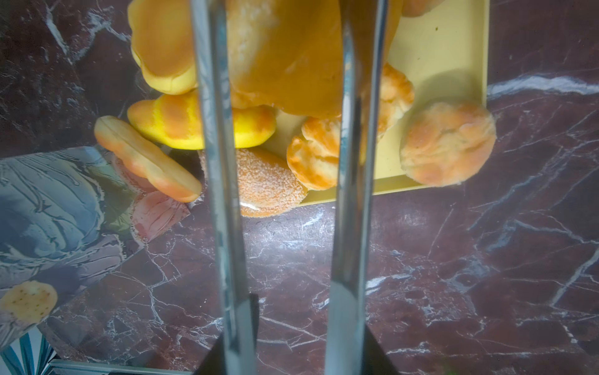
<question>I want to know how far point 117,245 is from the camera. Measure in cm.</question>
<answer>19.4</answer>
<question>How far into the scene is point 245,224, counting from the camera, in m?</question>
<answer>0.275</answer>
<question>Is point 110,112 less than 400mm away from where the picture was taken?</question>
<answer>Yes</answer>
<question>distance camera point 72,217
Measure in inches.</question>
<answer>6.9</answer>
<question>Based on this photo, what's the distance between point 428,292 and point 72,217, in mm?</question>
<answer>367</answer>
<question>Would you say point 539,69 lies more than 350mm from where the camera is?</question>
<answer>No</answer>
